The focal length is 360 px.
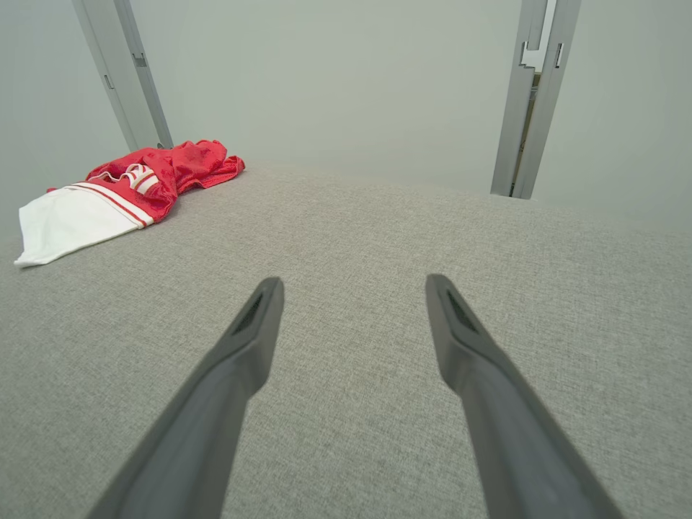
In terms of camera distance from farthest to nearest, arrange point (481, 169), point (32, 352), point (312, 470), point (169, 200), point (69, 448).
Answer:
point (481, 169) → point (169, 200) → point (32, 352) → point (69, 448) → point (312, 470)

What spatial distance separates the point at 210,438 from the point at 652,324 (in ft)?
0.918

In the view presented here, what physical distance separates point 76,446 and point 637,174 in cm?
78.4

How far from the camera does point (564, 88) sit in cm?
57.2

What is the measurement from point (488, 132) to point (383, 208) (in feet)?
1.311

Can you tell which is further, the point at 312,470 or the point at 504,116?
the point at 504,116

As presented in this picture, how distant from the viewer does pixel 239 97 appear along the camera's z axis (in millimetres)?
904

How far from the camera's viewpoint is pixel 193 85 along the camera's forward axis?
0.958 m

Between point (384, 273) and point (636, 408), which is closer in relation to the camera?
point (636, 408)

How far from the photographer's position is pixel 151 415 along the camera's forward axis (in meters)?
0.209

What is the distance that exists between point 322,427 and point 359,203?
0.852ft

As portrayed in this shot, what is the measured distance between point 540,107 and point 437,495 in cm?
64.4

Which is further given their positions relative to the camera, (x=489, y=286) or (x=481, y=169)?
(x=481, y=169)

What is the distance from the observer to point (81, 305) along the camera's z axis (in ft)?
0.959

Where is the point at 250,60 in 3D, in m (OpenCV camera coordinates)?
(-0.225, -0.471, 0.831)

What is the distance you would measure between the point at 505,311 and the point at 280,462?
0.171 meters

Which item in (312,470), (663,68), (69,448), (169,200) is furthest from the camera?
(663,68)

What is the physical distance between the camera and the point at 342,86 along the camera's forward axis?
2.475 feet

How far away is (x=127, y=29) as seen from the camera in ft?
3.141

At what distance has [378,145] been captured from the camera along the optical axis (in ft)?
2.571

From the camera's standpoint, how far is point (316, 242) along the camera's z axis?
333 mm

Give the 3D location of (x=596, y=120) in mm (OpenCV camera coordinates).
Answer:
(406, -226, 572)

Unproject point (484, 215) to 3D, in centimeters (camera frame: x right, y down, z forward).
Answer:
(14.2, -4.4, 36.6)
